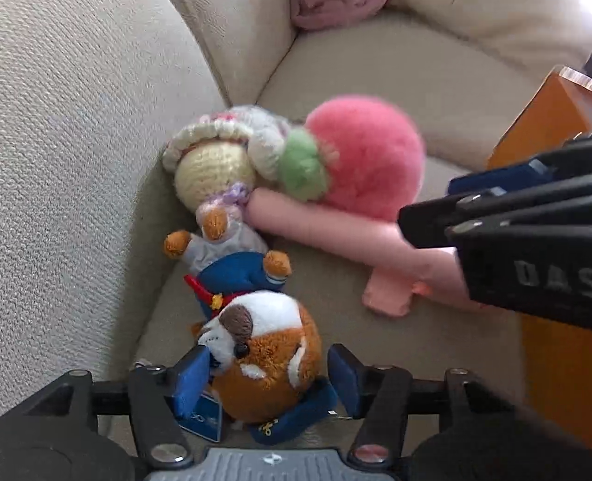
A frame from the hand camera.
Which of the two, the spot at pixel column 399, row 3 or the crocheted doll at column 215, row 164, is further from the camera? the spot at pixel column 399, row 3
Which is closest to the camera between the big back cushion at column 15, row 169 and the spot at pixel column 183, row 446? the spot at pixel column 183, row 446
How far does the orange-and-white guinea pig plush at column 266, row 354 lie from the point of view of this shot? 12.9 centimetres
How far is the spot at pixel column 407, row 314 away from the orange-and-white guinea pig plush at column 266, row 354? 11.0 centimetres
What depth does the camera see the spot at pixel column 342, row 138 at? 18.1 centimetres
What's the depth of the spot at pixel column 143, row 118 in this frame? 18.7 centimetres
